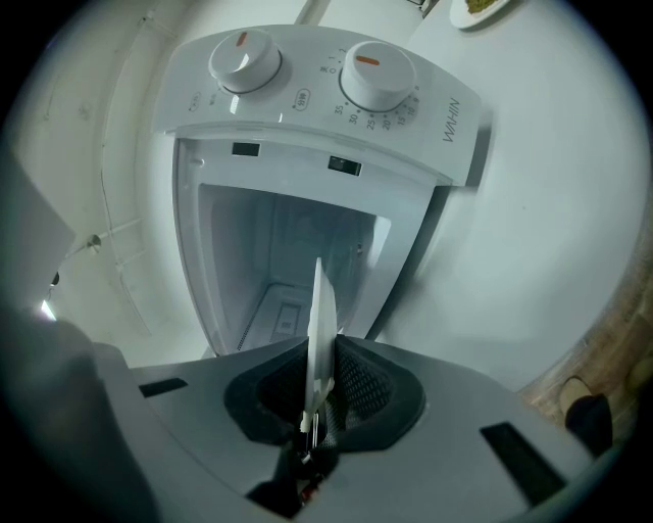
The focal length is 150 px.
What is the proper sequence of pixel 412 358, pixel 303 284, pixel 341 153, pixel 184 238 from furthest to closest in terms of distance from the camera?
pixel 303 284
pixel 184 238
pixel 341 153
pixel 412 358

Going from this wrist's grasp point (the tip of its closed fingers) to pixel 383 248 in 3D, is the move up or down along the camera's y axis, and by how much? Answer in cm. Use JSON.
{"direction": "up", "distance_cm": 6.5}

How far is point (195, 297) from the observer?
0.162 m

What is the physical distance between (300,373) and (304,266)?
371mm

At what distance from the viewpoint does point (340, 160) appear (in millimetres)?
106

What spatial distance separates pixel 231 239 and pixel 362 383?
230mm

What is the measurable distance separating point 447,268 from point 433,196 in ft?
0.239

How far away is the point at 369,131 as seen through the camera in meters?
0.071

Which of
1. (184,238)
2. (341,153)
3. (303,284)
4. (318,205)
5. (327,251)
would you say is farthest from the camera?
(303,284)

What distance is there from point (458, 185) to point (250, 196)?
10.77 inches

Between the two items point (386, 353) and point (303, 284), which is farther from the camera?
point (303, 284)

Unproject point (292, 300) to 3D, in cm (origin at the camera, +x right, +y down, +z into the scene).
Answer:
(-10.4, 11.6, 43.6)

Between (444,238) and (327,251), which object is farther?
(327,251)

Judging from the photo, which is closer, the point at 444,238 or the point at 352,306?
the point at 444,238

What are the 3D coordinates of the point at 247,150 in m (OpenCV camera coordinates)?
(-0.064, -0.087, 0.099)

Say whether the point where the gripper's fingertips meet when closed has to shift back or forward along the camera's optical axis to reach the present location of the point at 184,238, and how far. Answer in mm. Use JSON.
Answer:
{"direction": "forward", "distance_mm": 21}

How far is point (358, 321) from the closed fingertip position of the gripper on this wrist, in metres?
0.089

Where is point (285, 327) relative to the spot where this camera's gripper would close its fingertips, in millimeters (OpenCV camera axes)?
(-98, 109, 248)

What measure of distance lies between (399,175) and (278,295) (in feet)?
1.360

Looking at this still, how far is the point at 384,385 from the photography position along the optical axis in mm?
57

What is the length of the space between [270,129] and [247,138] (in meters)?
0.027

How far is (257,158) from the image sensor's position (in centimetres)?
10.3

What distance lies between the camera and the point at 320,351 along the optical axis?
9.6cm

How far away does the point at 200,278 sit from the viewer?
0.150m

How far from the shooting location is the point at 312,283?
47.0 cm

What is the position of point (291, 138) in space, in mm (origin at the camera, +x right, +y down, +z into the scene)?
(-26, -86, 90)

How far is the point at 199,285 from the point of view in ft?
0.506
